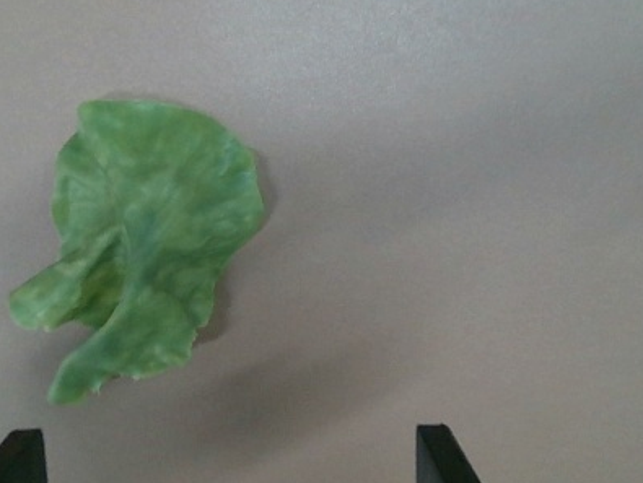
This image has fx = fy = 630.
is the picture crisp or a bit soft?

a bit soft and grainy

depth of the spot at (319, 465)
Measure in centimetres. Answer in a sentence.

That's 29.7cm.

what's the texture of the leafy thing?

wrinkled, with mottled lighter and darker patches

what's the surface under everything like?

plain, smooth, greyish-beige

